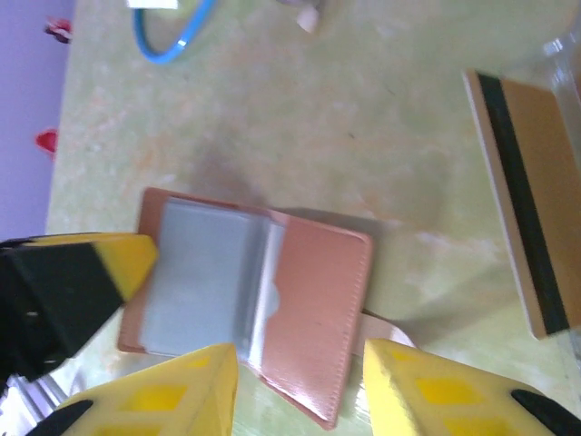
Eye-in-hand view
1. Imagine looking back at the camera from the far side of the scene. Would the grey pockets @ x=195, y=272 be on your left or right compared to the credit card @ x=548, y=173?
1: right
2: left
1
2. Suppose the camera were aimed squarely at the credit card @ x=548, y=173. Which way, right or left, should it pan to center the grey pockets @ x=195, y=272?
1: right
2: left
2
